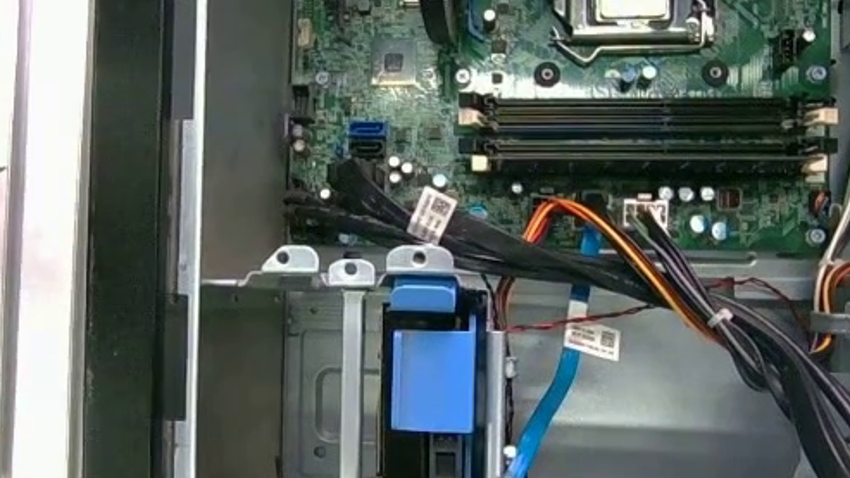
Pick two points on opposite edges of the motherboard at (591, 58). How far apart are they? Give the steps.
Physical span ≈ 24.8 cm
Edge pixels: (293, 58), (831, 58)
Span in pixels = 831 − 293 = 538 px
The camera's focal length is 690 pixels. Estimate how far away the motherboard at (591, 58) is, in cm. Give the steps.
Depth = focal length × physical span ÷ span in pixels = 690 × 24.8 ÷ 538 = 31.8 cm
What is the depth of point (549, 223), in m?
0.29
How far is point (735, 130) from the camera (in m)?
0.30
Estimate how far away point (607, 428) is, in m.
0.33
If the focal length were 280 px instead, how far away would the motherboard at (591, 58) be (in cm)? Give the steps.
Depth = focal length × physical span ÷ span in pixels = 280 × 24.8 ÷ 538 = 12.9 cm
